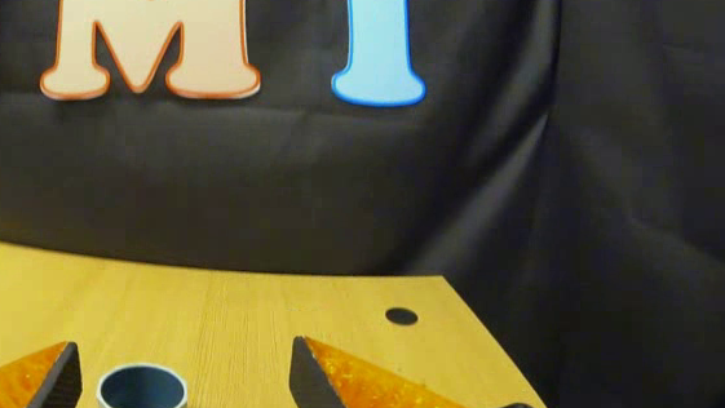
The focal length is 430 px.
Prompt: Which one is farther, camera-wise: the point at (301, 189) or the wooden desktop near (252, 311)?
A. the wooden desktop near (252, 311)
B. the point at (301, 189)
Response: B.

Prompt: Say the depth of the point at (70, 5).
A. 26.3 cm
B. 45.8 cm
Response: B.

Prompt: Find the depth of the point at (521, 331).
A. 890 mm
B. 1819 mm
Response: A.

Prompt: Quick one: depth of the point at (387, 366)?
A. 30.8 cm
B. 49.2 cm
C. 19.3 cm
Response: B.

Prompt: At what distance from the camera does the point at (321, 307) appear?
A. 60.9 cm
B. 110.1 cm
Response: A.

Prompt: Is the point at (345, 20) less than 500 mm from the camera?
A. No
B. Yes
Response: A.

